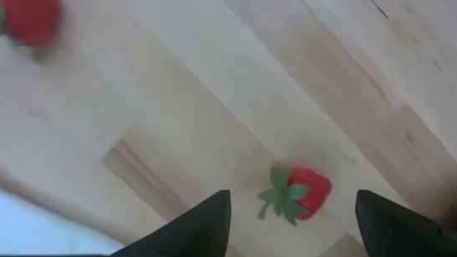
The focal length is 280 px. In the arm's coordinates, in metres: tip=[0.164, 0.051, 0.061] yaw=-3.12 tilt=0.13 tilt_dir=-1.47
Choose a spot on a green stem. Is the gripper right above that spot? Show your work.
Green stem: pixel (261, 216)
Going straight down, the gripper lands at: (286, 154)
Offset right in the picture ~ -0.017 m
Offset up in the picture ~ -0.045 m
Picture right, in the arm's axes = (cos(yaw), sin(yaw)) = (cos(-3.12), sin(-3.12)) = (-1.000, -0.022)
Picture up, in the arm's axes = (-sin(yaw), cos(yaw)) = (0.022, -1.000)
Move = offset right * picture right + offset up * picture up = -0.017 * (-1.000, -0.022) + (-0.045) * (0.022, -1.000) = (0.016, 0.045) m
Goal = tip + move = (0.164, 0.051) + (0.016, 0.045) = (0.180, 0.096) m
Length of the move = sqrt(0.016**2 + 0.045**2) = 0.048 m
Lined up (within 0.02 m)? 0.048 >= 0.02, so no
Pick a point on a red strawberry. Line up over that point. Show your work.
Red strawberry: pixel (29, 18)
Going straight down, the gripper lands at: (286, 154)
Offset right in the picture ~ -0.142 m
Offset up in the picture ~ 0.080 m
Picture right, in the arm's axes = (cos(yaw), sin(yaw)) = (cos(-3.12), sin(-3.12)) = (-1.000, -0.022)
Picture up, in the arm's axes = (-sin(yaw), cos(yaw)) = (0.022, -1.000)
Move = offset right * picture right + offset up * picture up = -0.142 * (-1.000, -0.022) + 0.080 * (0.022, -1.000) = (0.144, -0.077) m
Goal = tip + move = (0.164, 0.051) + (0.144, -0.077) = (0.308, -0.026) m
Length of the move = sqrt(0.144**2 + (-0.077)**2) = 0.163 m
Lined up already (within 0.02 m)? 0.163 >= 0.02, so no
